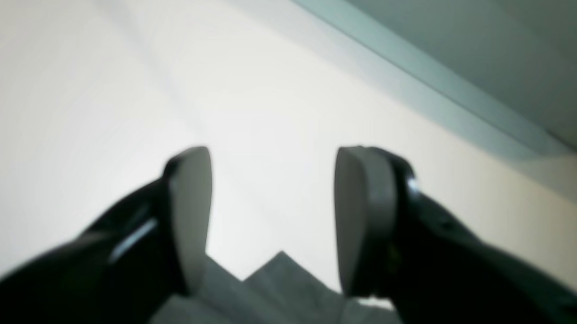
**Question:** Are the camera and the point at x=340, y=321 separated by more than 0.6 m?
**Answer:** No

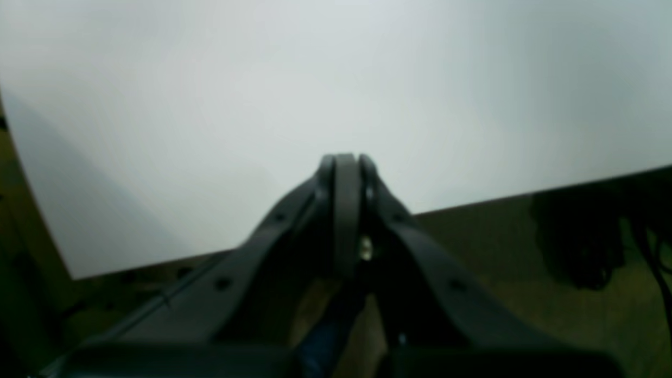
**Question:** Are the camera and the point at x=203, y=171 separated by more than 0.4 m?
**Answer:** No

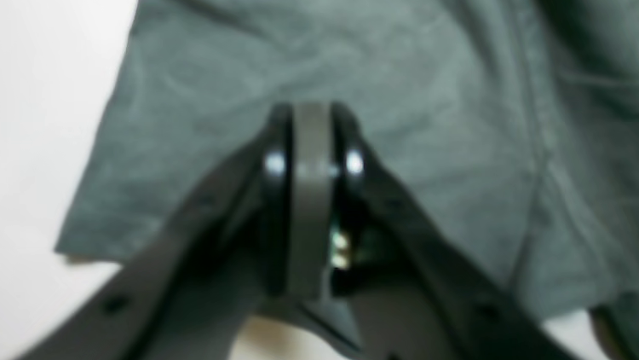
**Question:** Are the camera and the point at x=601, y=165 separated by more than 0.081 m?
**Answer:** Yes

